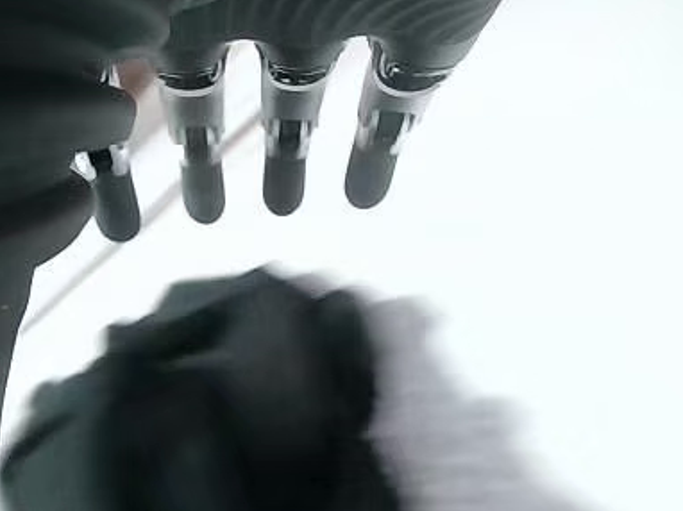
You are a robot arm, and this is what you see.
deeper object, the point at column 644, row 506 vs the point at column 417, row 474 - The point at column 417, row 474
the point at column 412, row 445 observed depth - 0.188 m
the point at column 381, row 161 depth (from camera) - 0.160 m
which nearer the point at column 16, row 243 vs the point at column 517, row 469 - The point at column 16, row 243
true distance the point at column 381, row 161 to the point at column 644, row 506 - 0.110 m
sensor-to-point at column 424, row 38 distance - 0.104 m
